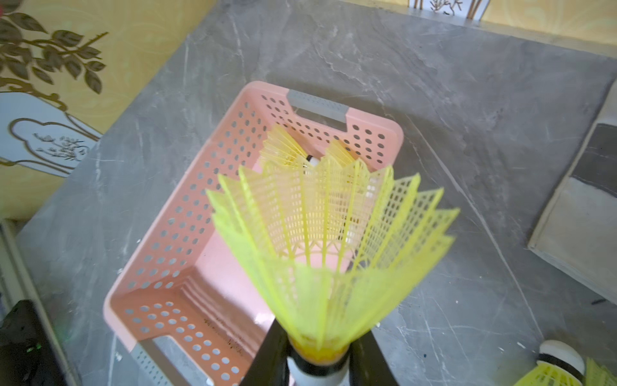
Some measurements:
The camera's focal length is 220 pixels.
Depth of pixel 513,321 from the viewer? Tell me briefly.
That's 211 mm.
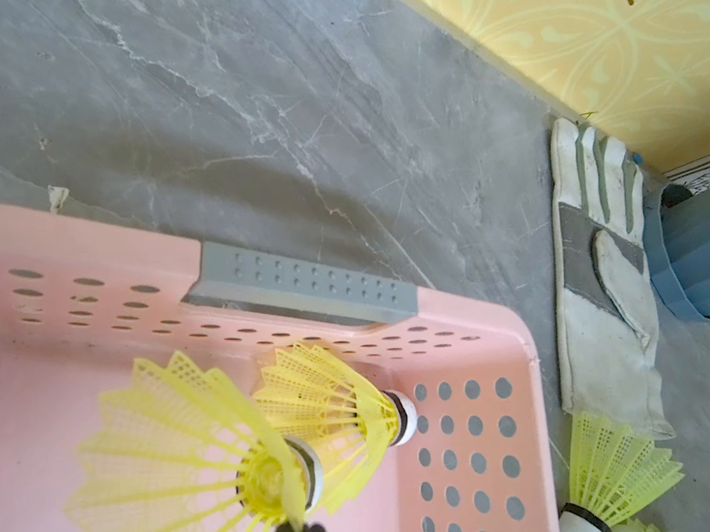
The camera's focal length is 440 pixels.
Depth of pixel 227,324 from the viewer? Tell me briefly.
That's 158 mm.
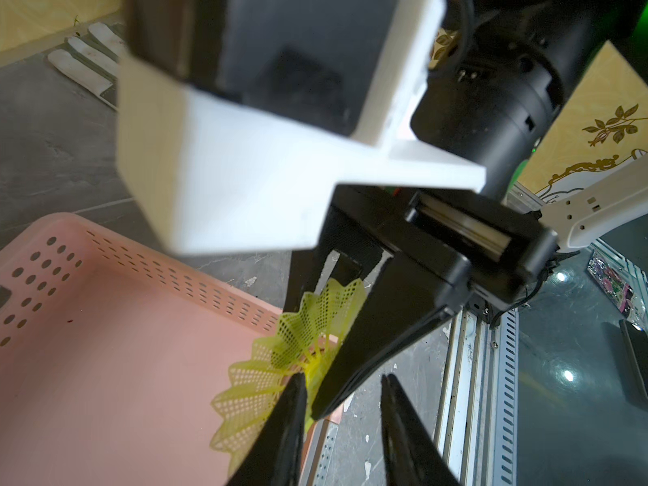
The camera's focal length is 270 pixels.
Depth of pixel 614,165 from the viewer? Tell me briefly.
That's 561 mm.
